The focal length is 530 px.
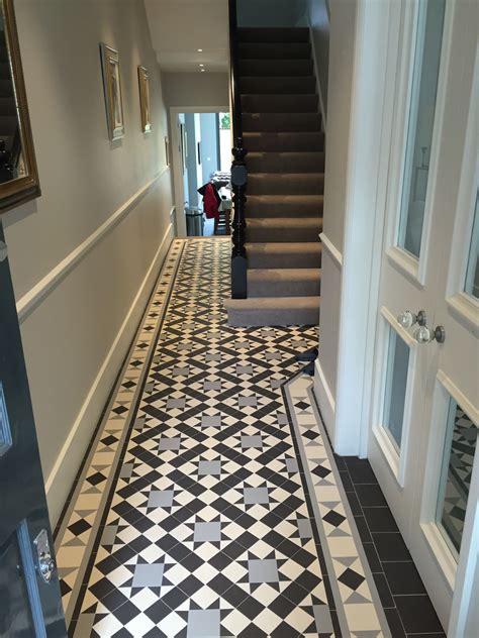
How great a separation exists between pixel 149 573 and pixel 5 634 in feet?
3.41

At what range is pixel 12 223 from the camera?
177 cm

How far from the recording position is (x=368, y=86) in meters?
1.97

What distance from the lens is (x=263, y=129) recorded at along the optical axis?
5348 millimetres

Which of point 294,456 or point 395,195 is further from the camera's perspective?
point 294,456

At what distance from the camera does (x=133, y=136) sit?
4.39m

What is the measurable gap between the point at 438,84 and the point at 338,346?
1.21 metres

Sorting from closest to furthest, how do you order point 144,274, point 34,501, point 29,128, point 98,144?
point 34,501 < point 29,128 < point 98,144 < point 144,274

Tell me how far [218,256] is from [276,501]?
14.3ft

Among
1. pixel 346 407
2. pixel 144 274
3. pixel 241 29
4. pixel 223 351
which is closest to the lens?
pixel 346 407

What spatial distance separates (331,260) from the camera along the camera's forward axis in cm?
261

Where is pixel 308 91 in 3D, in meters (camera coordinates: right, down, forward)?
(0.73, -2.39, 5.60)

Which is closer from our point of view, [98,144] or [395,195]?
[395,195]

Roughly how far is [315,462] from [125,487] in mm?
863

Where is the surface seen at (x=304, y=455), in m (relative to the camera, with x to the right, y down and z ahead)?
(0.31, 0.65, 2.52)

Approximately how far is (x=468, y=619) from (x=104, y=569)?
120 centimetres

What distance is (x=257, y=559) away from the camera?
6.33ft

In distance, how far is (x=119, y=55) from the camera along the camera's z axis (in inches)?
151

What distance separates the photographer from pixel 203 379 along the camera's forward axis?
3.31 meters

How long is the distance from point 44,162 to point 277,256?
264 centimetres

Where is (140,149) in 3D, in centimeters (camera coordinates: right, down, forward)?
(-88, -151, 476)

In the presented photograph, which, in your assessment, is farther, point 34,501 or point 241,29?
point 241,29

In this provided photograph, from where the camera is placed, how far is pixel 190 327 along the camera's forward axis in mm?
4176
